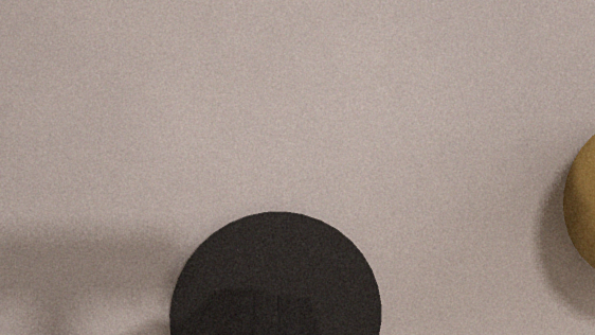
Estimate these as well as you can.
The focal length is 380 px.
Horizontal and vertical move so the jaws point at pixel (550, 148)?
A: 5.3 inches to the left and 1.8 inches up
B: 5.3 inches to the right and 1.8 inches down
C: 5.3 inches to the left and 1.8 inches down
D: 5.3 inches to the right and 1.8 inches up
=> D: 5.3 inches to the right and 1.8 inches up
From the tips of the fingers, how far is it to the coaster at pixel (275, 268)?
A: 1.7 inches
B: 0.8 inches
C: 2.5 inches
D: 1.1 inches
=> A: 1.7 inches
